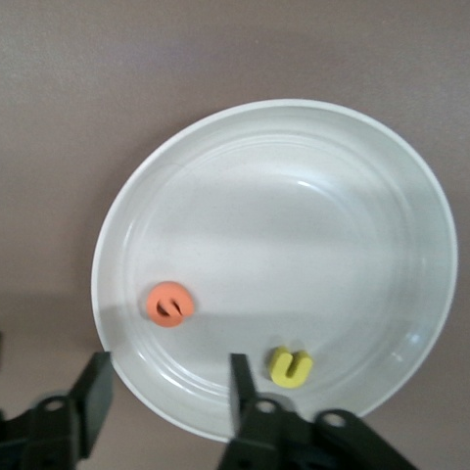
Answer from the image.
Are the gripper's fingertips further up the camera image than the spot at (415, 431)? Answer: Yes.
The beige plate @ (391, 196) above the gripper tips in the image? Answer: Yes.
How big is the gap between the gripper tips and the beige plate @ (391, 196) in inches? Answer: I estimate 5.9 inches.
